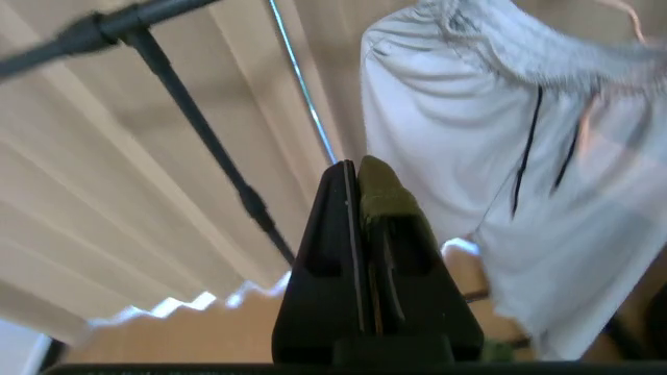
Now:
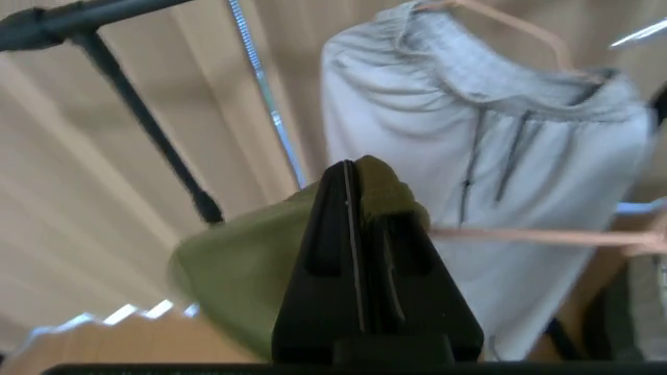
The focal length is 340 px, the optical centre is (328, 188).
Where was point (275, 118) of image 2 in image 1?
[313, 111]
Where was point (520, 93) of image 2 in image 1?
[585, 68]
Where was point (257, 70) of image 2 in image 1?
[295, 65]
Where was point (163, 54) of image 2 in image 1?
[203, 53]
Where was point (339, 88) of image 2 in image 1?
[379, 77]
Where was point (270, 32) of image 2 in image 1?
[307, 25]
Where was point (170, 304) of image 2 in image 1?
[213, 297]
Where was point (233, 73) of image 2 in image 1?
[272, 68]
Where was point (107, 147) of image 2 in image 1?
[153, 147]
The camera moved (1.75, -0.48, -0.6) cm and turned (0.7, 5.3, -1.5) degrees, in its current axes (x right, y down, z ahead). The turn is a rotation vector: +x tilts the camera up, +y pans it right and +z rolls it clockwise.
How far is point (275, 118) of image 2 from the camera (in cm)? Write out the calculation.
In image 1: (313, 111)
Lens distortion: small
Without the rotation = (313, 111) rotated by (-0.7, -5.3, 1.5) degrees = (283, 114)
Disparity in x = 283 - 275 = 8 px, too small to triangulate
Depth ≈ 66.3 cm
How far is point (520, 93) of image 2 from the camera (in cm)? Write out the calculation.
In image 1: (585, 68)
Lens distortion: small
Without the rotation = (585, 68) rotated by (-0.7, -5.3, 1.5) degrees = (541, 86)
Disparity in x = 541 - 520 = 21 px
Pixels from centre = 541 - 328 = 213 px
Depth = (focal length * move right - pixels from centre * move ahead) / disparity = (340 * 1.75 - 213 * (-0.6)) / 21 = (595 - (-127.8)) / 21 = 722.8 / 21 = 34.4 cm
